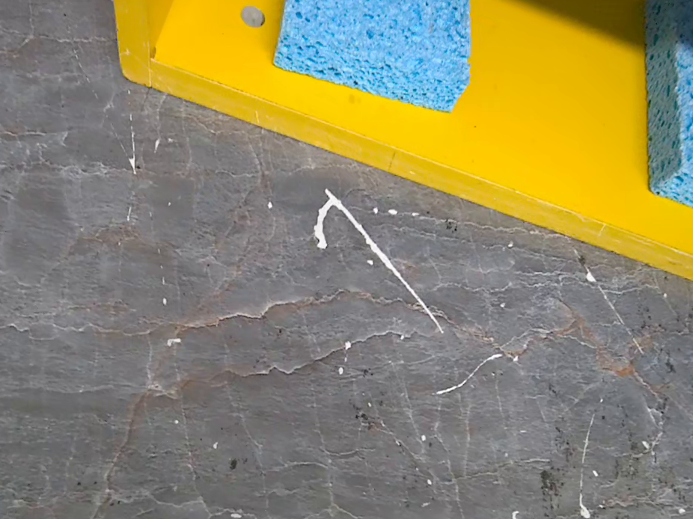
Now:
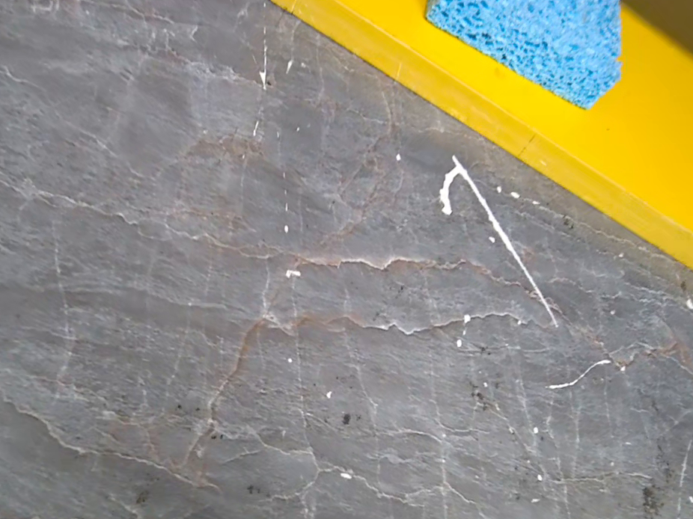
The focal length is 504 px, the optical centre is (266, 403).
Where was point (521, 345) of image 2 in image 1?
[405, 358]
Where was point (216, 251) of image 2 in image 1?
[101, 337]
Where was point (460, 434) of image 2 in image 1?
[346, 457]
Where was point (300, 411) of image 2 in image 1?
[189, 466]
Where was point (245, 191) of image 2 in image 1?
[123, 276]
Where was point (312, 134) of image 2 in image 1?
[183, 205]
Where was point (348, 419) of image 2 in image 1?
[235, 464]
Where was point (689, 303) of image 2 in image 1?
[589, 276]
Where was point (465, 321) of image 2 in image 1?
[345, 348]
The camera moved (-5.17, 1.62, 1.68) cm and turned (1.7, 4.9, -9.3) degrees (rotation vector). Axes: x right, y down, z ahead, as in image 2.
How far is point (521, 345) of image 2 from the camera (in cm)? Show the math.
Same point in image 1: (405, 358)
Lens distortion: small
Without the rotation = (405, 358) rotated by (-1.7, -4.9, 9.3) degrees = (364, 393)
Shift in x = 364 - 521 = -157 px
Pixels from centre = 364 - 266 = 98 px
Depth = (focal length × move right - pixels from centre × move ahead) / shift = (504 × (-5.17) - 98 × 1.68) / (-157) = (-2605.68 - 164.64) / (-157) = -2770.32 / (-157) = 17.6 cm
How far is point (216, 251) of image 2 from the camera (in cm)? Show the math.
Same point in image 1: (101, 337)
Lens distortion: small, but non-square pixels can throw off triangulation
Depth by eye ≈ 14.9 cm
